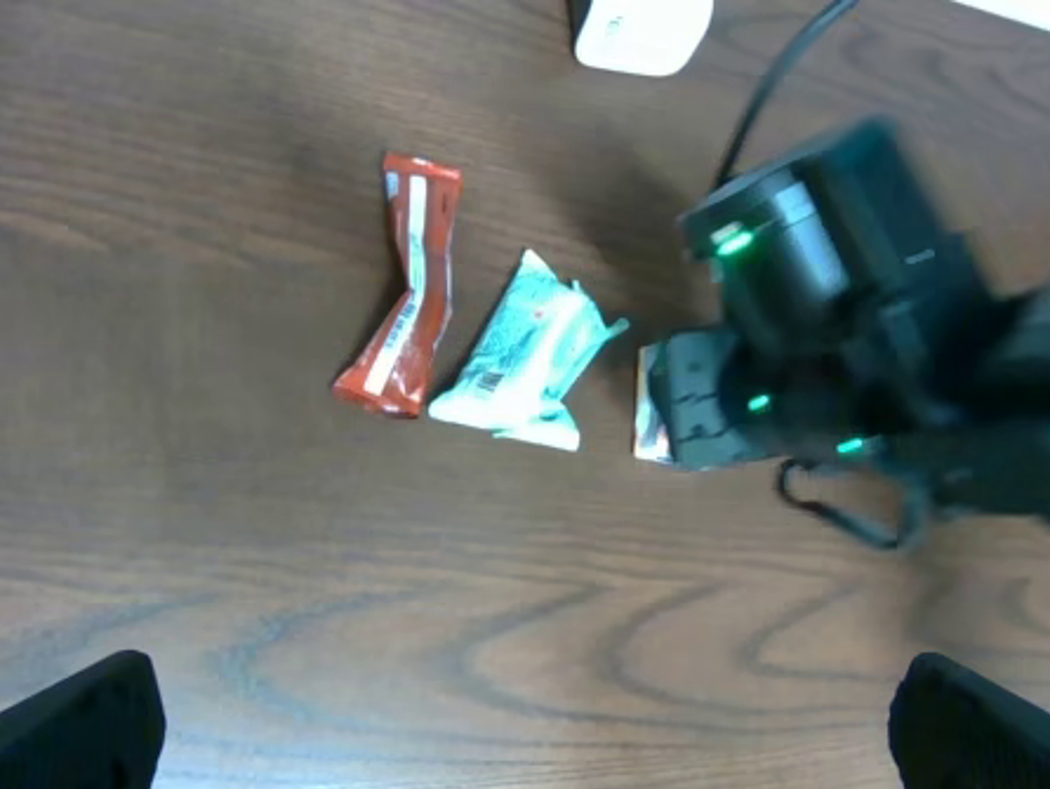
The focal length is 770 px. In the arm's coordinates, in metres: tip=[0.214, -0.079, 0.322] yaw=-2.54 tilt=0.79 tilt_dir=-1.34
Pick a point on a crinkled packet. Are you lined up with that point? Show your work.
Crinkled packet: pixel (545, 337)
Spot straight below the gripper: (301, 648)
Offset right in the picture ≈ 0.119 m
Offset up in the picture ≈ 0.175 m
Picture right, in the arm's axes = (cos(yaw), sin(yaw)) = (cos(-2.54), sin(-2.54)) = (-0.824, -0.566)
Picture up, in the arm's axes = (-sin(yaw), cos(yaw)) = (0.566, -0.824)
Move = offset right × picture right + offset up × picture up = 0.119 × (-0.824, -0.566) + 0.175 × (0.566, -0.824) = (0.001, -0.212) m
Target = tip + move = (0.214, -0.079) + (0.001, -0.212) = (0.215, -0.291) m
Distance to move = √(0.001² + (-0.212)²) = 0.212 m
Lined up (within 0.02 m)? 0.212 ≥ 0.02, so no
